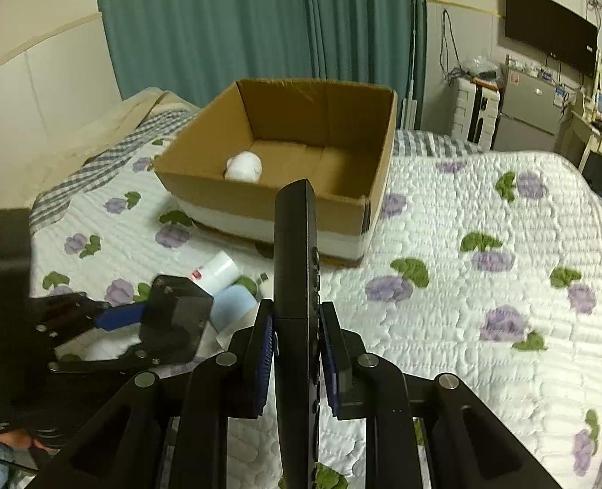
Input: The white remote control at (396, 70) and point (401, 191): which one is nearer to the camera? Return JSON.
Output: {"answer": null}
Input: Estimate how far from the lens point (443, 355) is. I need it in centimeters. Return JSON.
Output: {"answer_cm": 17.1}
